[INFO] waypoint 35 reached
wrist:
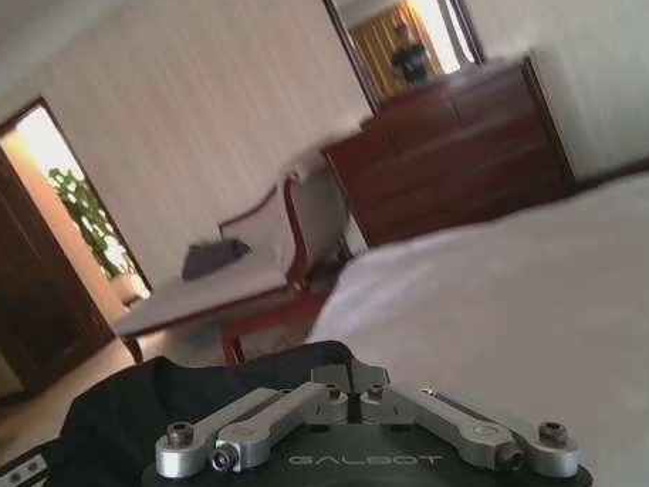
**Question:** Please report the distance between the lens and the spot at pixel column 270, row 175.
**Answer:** 3.78 m

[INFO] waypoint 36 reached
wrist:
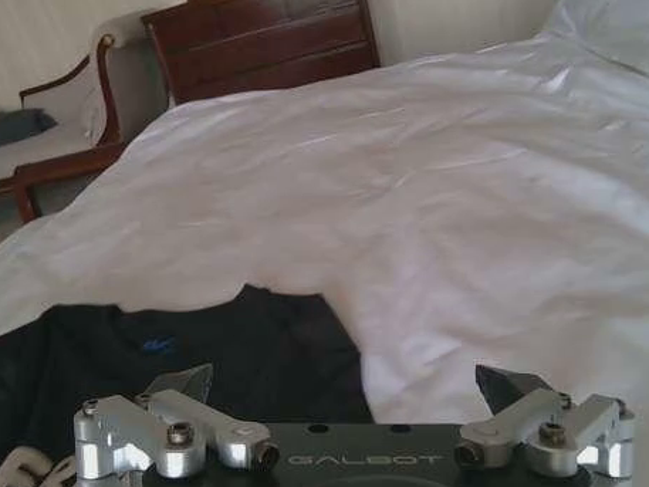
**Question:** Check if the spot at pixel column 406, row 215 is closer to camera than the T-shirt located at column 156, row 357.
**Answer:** no

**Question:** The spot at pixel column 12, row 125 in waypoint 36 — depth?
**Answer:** 3.38 m

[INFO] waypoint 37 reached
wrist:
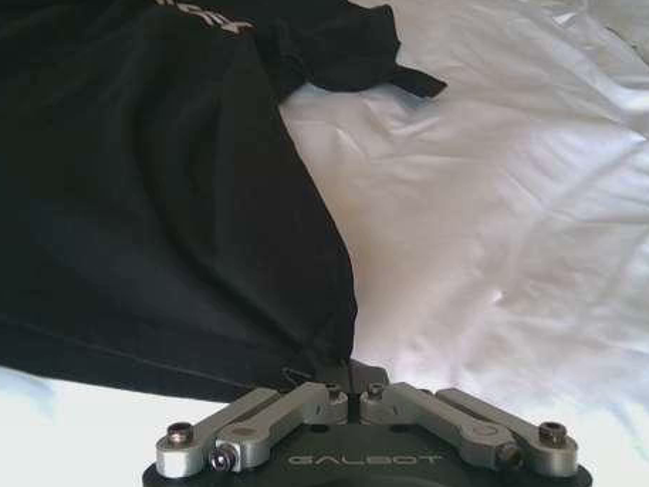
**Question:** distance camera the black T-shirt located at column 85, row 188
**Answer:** 0.29 m

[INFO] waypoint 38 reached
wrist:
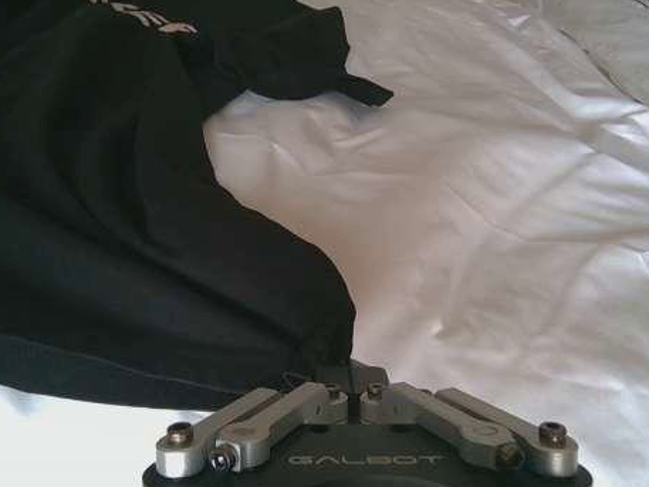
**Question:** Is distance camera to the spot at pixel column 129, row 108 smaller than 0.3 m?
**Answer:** no

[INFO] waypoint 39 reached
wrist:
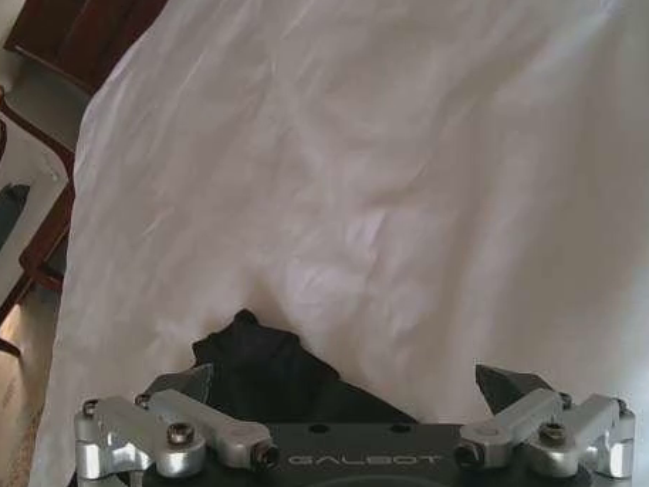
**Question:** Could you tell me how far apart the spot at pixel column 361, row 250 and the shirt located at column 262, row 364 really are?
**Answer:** 0.12 m

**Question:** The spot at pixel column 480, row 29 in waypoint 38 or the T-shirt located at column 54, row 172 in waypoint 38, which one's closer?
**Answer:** the T-shirt located at column 54, row 172 in waypoint 38

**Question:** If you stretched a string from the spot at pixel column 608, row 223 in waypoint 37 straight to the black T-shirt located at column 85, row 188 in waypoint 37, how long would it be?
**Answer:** 0.36 m

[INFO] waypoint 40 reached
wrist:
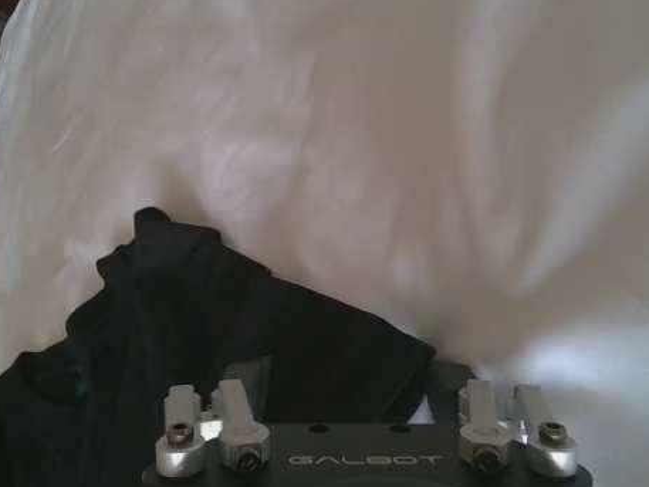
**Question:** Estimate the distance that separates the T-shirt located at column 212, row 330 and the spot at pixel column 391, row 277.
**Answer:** 0.12 m

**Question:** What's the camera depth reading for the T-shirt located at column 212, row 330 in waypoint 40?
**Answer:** 0.30 m

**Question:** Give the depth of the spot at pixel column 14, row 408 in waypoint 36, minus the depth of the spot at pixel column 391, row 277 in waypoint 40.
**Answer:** 0.27 m

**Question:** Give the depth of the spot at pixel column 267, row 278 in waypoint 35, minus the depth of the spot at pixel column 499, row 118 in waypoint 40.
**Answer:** 3.02 m

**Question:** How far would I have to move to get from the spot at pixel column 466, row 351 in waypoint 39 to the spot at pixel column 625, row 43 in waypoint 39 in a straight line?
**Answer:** 0.21 m

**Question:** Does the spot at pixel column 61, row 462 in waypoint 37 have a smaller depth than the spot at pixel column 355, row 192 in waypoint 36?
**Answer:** yes

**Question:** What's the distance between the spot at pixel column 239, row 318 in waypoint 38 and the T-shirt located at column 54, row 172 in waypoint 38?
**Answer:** 0.14 m

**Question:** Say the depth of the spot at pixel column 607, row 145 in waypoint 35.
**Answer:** 3.01 m

